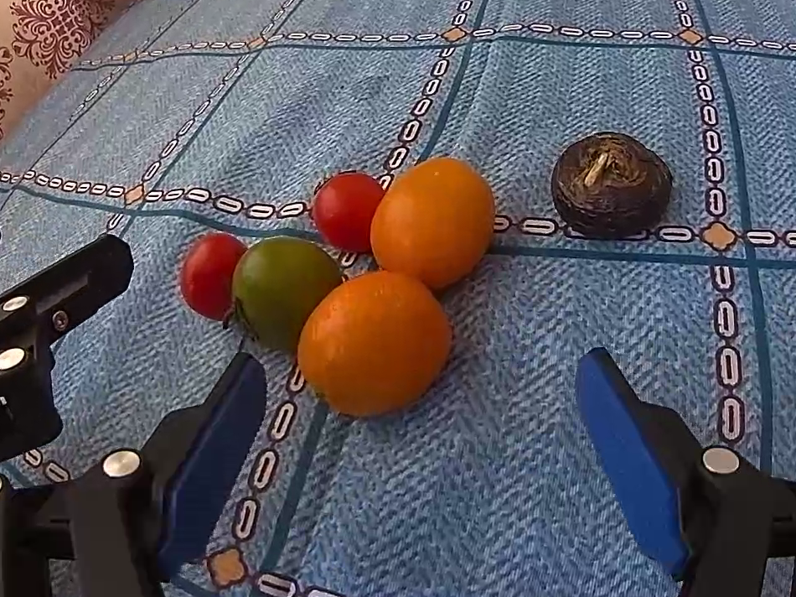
Which direction, right or left as seen in the image, should the orange located at <376, 340> be nudged to get it farther from the red tomato located at <209, 264>?

Right.

For someone standing across from the camera and looking straight back at it, is the red tomato located at <209, 264> to the right or left of the orange located at <376, 340>?

Right.

